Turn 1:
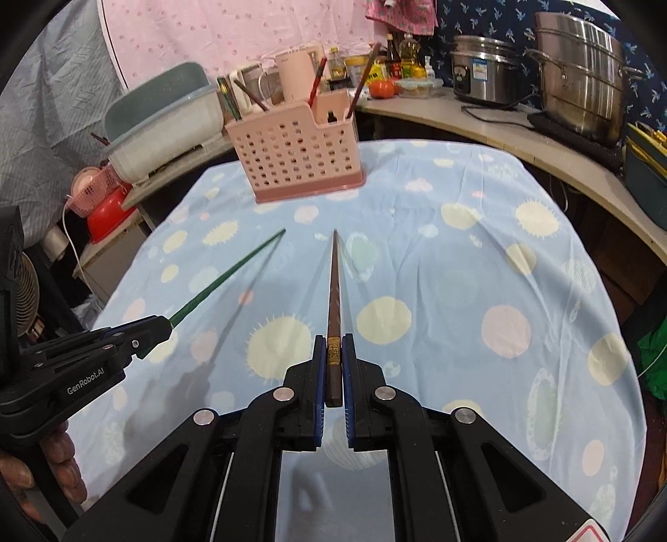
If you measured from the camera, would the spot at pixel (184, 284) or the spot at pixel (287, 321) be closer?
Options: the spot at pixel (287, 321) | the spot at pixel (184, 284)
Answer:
the spot at pixel (287, 321)
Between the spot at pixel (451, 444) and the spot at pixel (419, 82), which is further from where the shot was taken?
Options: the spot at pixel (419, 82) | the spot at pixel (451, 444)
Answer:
the spot at pixel (419, 82)
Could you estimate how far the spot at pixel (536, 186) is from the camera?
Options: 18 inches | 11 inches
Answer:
11 inches
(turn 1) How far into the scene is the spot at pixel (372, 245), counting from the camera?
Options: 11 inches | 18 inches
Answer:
11 inches
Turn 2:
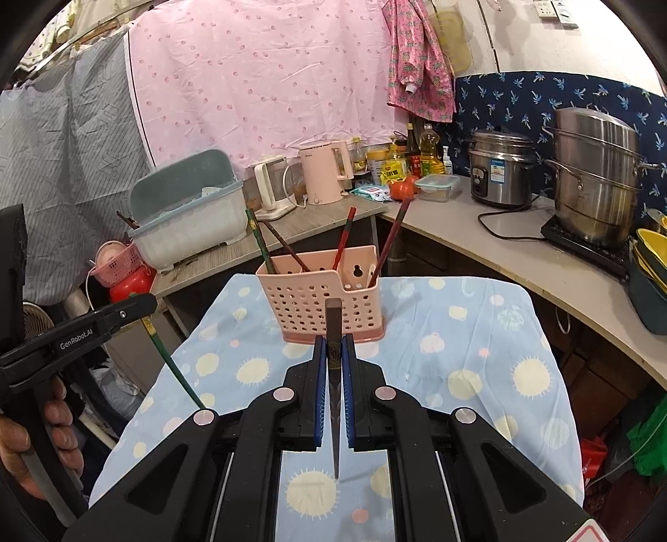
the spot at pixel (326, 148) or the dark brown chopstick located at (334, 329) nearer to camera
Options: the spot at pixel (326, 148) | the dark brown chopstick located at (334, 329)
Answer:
the dark brown chopstick located at (334, 329)
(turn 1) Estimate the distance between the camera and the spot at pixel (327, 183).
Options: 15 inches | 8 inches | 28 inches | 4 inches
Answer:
15 inches
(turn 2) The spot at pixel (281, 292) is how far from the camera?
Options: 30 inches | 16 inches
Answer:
16 inches
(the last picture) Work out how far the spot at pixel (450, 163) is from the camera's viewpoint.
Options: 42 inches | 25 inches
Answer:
42 inches
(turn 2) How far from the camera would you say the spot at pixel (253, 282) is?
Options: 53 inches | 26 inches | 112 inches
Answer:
26 inches
